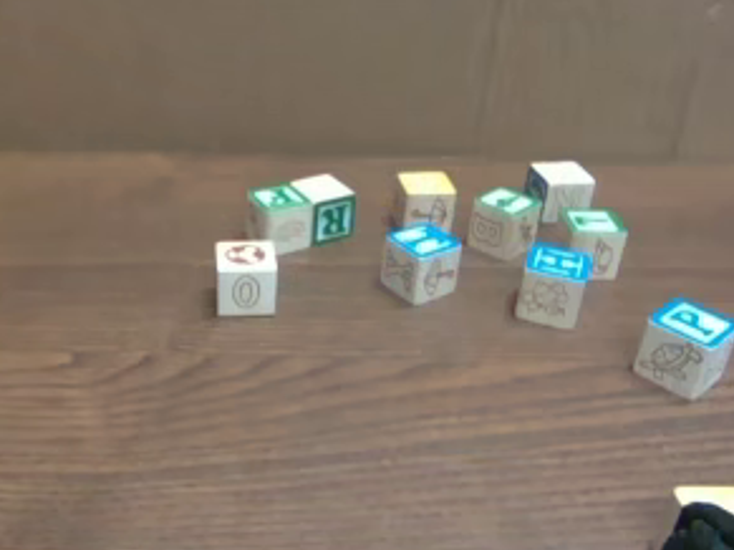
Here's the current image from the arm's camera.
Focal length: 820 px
**Question:** What's the distance to point [286, 71] from the camera position?
**Answer:** It's about 23.3 inches away.

**Question:** Give me the range from the camera to point [556, 59].
**Answer:** It's about 23.9 inches away.

**Question:** dist point [644, 16] to point [450, 142]?
**Answer:** Looks like 6.0 inches.

**Question:** How far does point [175, 278] lie from the point of view of this shot?
**Answer:** Looks like 17.9 inches.

